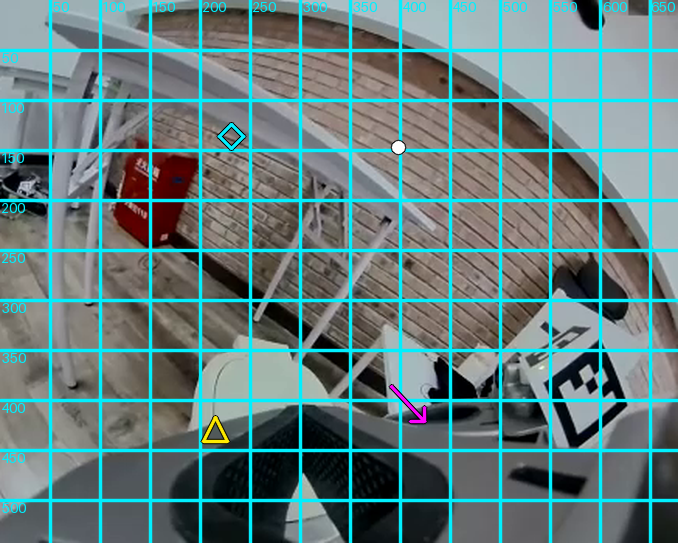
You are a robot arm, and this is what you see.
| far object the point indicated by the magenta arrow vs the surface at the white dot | The surface at the white dot. |
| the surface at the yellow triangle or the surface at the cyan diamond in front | The surface at the yellow triangle. |
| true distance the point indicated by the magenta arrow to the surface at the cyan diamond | 1325 millimeters. |
